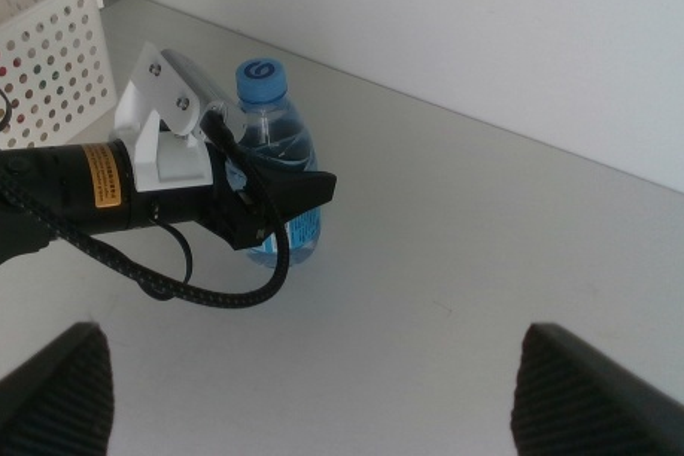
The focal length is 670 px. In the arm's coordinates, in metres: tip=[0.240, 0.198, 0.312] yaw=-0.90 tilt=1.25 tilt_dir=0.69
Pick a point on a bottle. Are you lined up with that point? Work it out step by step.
Bottle: pixel (274, 143)
Spot straight below the gripper: below the picture
Error right in the picture: about -0.020 m
Error up in the picture: about 0.280 m
Picture right, in the arm's axes = (cos(yaw), sin(yaw)) = (cos(-0.90), sin(-0.90)) = (0.622, -0.783)
Picture up, in the arm's axes = (-sin(yaw), cos(yaw)) = (0.783, 0.622)
Move = error right * picture right + error up * picture up = -0.020 * (0.622, -0.783) + 0.280 * (0.783, 0.622) = (0.207, 0.190) m
Target = tip + move = (0.240, 0.198) + (0.207, 0.190) = (0.447, 0.388) m
Length of the move = sqrt(0.207^2 + 0.190^2) = 0.281 m
Lined up (within 0.02 m)? 0.281 >= 0.02, so no
